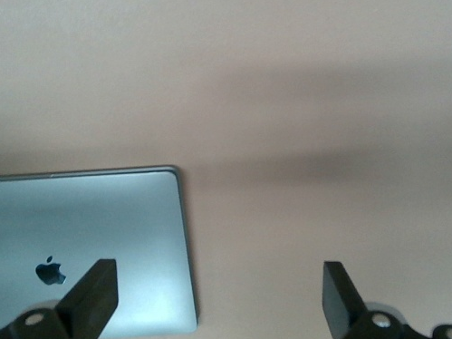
What lateral offset do the fingertips have to make up to be aligned with the laptop? With respect to the gripper tips, the lateral displacement of the laptop is 21.1 centimetres left.
What's the depth of the laptop in this frame? The laptop appears at a camera distance of 36.2 centimetres.
